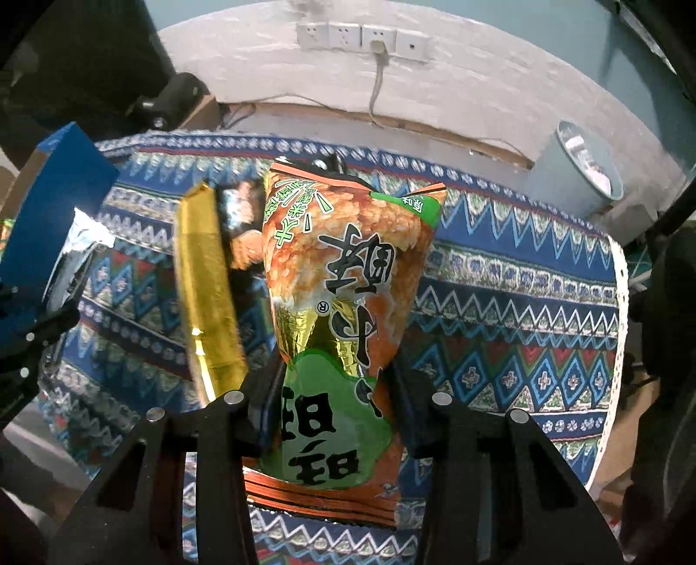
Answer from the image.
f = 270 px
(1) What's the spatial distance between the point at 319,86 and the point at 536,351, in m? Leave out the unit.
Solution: 0.82
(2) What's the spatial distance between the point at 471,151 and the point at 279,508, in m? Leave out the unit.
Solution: 0.90
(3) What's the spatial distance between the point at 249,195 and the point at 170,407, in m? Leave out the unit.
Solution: 0.19
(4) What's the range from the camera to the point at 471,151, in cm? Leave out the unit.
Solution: 68
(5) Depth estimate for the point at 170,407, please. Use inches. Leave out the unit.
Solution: 7
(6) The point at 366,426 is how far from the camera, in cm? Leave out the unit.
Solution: 7
